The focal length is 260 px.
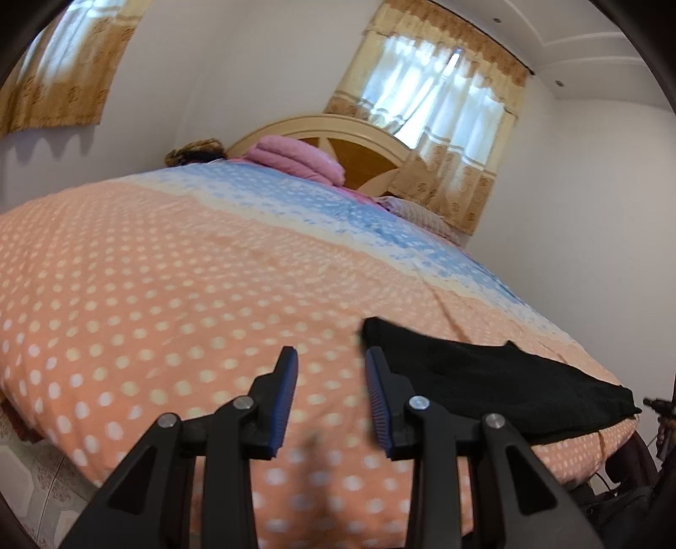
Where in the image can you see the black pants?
(494, 379)

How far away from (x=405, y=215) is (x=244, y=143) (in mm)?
1131

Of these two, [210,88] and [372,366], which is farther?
[210,88]

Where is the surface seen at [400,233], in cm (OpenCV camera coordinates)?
(23.7, -19.0, 84.8)

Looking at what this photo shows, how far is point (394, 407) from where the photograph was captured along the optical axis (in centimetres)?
7.6

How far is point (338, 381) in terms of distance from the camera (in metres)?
0.166

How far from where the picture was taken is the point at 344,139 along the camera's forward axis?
1478 mm

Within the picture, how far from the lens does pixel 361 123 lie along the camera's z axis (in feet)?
4.703

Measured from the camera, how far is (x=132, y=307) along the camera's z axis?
140mm

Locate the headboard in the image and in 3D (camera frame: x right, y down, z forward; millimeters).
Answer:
(338,135), at (48, -993, 1463)

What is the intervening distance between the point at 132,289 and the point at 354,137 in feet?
5.497

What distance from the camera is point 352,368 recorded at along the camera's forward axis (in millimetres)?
183

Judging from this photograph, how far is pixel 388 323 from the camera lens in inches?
8.83

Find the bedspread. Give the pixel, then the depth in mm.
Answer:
[177, 295], 171 mm

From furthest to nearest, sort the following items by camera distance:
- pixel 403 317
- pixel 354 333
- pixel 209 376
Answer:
pixel 403 317 > pixel 354 333 > pixel 209 376

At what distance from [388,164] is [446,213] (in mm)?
556

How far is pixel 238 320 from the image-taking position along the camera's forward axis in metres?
0.179

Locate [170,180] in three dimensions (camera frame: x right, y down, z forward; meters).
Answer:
(-0.330, -0.224, 0.425)

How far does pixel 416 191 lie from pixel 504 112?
1.113 meters

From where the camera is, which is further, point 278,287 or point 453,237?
point 453,237
